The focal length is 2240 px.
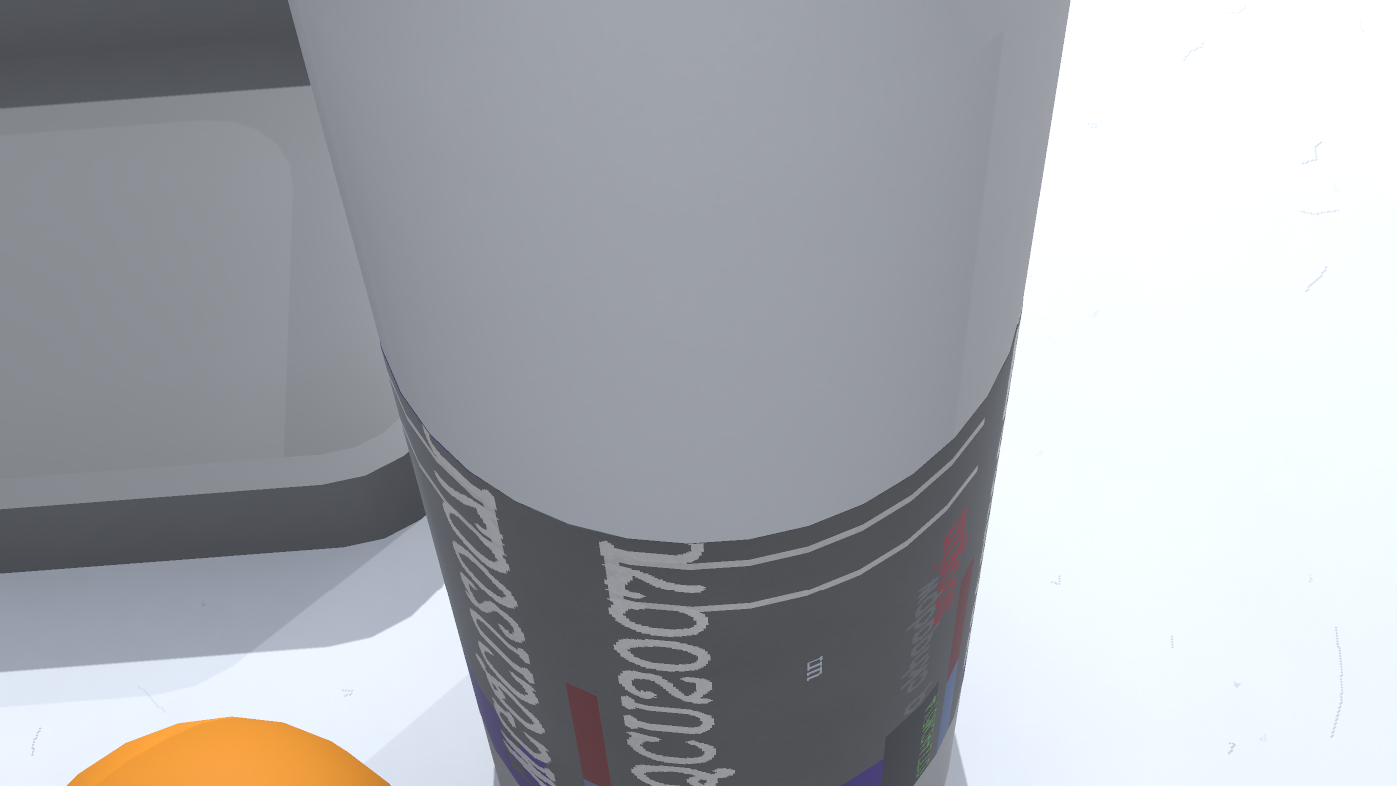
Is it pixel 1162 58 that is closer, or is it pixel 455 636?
pixel 455 636

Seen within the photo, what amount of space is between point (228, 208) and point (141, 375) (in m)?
0.046

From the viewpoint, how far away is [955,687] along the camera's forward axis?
0.376 meters

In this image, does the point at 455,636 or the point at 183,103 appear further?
the point at 183,103

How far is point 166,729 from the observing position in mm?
376

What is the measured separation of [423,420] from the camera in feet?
0.948

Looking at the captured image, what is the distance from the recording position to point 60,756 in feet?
1.428

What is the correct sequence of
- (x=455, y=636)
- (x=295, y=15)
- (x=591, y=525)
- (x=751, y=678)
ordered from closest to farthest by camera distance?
1. (x=295, y=15)
2. (x=591, y=525)
3. (x=751, y=678)
4. (x=455, y=636)

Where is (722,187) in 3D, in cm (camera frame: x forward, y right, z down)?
(22.0, 0.2, -2.0)

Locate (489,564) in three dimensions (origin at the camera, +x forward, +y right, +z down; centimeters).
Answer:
(30.8, -2.9, 2.3)

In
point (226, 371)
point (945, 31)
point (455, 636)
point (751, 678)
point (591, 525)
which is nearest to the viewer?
point (945, 31)

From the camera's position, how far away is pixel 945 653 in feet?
1.149

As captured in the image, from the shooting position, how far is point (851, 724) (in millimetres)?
339

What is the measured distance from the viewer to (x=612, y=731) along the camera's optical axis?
0.334 m

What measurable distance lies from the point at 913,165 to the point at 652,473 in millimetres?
57

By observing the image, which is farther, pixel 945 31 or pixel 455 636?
pixel 455 636

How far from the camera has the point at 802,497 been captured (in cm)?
27.4

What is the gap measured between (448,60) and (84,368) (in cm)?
28.7

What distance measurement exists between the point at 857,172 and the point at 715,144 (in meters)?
0.017

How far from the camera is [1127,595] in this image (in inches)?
17.59

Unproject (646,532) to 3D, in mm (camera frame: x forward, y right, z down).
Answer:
(279, -7, 17)

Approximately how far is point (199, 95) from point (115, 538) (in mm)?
122

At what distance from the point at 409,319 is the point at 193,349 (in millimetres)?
229
